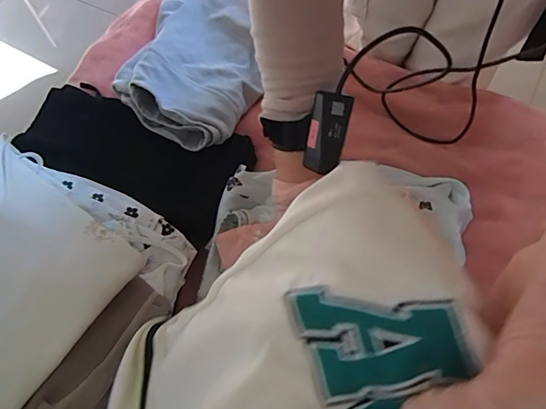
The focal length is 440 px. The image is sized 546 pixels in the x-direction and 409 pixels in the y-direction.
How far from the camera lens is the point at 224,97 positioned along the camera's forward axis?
0.619 metres

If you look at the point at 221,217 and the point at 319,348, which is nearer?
the point at 319,348

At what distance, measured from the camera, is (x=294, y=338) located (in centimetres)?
20.1

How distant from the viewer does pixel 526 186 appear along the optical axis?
635mm

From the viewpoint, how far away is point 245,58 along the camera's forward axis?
2.190ft

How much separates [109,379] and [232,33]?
20.16 inches

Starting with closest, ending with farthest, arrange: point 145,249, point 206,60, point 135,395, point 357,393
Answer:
point 357,393, point 135,395, point 145,249, point 206,60

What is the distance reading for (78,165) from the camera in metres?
0.585

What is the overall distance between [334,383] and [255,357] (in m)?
0.039

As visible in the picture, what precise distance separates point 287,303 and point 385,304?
46 millimetres

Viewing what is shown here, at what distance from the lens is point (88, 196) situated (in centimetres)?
53.0

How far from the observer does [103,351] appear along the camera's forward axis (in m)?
0.410

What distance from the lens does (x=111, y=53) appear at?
71.4 centimetres

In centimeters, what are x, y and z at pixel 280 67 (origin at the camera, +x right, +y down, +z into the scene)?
(0.6, -12.2, 39.8)

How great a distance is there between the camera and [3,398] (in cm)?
37.0

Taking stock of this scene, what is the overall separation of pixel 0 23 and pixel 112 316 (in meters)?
1.670

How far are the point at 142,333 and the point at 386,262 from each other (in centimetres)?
23.9

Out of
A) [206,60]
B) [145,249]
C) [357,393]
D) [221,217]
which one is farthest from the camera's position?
[206,60]

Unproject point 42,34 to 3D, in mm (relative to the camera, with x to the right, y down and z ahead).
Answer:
(-979, -721, 1840)

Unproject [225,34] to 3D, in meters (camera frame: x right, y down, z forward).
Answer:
(-0.074, -0.259, 0.676)

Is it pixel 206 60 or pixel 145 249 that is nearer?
pixel 145 249

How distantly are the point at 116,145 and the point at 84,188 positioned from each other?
0.344ft

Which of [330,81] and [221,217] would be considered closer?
[330,81]
